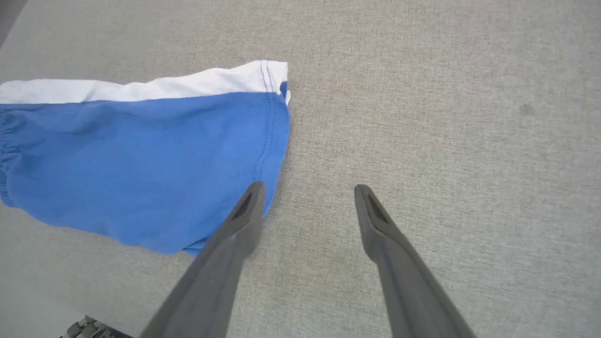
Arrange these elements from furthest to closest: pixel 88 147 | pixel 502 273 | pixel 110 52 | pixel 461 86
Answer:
pixel 110 52
pixel 88 147
pixel 461 86
pixel 502 273

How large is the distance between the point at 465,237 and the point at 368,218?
4.17 inches

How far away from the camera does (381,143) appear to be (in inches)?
6.75

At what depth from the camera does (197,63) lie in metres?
0.221

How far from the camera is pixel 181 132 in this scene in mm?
200

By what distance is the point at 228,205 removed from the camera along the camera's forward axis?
0.566 ft

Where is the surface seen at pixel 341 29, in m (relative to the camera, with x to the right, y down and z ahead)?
(0.036, -0.121, 0.200)

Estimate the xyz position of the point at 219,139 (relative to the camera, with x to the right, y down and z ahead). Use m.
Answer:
(-0.066, -0.024, 0.189)

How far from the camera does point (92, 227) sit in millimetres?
196

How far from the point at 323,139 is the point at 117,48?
0.258m

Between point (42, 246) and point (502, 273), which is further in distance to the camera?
point (42, 246)

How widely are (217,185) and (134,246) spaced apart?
105mm

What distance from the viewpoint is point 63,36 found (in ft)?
0.934

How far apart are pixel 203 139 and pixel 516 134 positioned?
9.22 inches

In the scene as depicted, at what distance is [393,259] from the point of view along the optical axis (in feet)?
0.233

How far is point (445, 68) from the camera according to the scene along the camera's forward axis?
175 mm

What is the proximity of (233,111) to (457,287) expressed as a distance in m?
0.203

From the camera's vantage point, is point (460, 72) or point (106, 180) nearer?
point (460, 72)

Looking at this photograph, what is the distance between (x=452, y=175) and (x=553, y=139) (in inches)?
2.89

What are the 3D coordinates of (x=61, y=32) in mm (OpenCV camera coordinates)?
(-319, -182, 290)

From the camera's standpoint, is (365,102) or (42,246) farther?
(42,246)

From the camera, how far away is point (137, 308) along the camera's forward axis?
0.656 feet

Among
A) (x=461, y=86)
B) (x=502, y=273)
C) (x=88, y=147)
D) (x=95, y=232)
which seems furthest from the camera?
(x=88, y=147)
